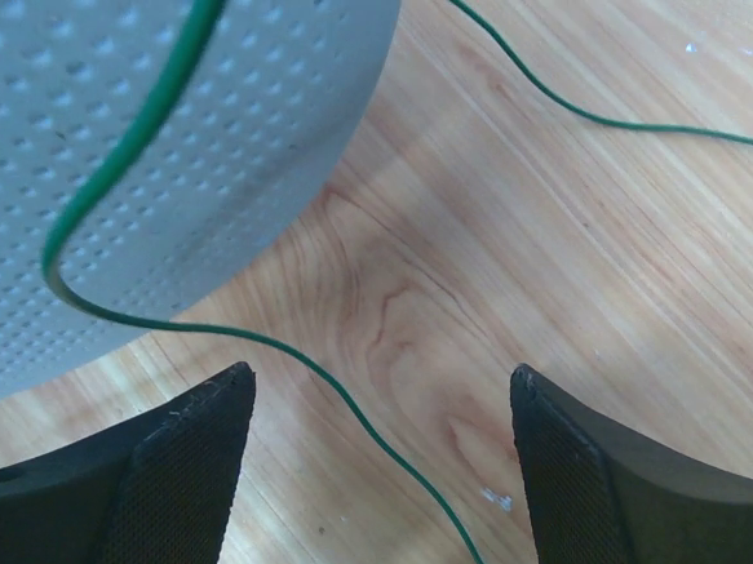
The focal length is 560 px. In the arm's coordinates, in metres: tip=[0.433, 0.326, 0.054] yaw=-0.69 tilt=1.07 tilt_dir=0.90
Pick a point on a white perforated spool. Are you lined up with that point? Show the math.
White perforated spool: pixel (5, 83)
Where the gripper would land if it went straight down: (385, 386)
Gap right in the picture ≈ -0.037 m
Gap up in the picture ≈ 0.026 m
Picture right, in the arm's axes = (cos(yaw), sin(yaw)) = (cos(-0.69), sin(-0.69)) = (0.771, -0.637)
Picture up, in the arm's axes = (-sin(yaw), cos(yaw)) = (0.637, 0.771)
Move = gap right × picture right + gap up × picture up = -0.037 × (0.771, -0.637) + 0.026 × (0.637, 0.771) = (-0.012, 0.044) m
New position = tip + move = (0.433, 0.326) + (-0.012, 0.044) = (0.421, 0.370) m
Distance to move = √((-0.012)² + 0.044²) = 0.046 m
Lined up (within 0.02 m)? 0.046 ≥ 0.02, so no
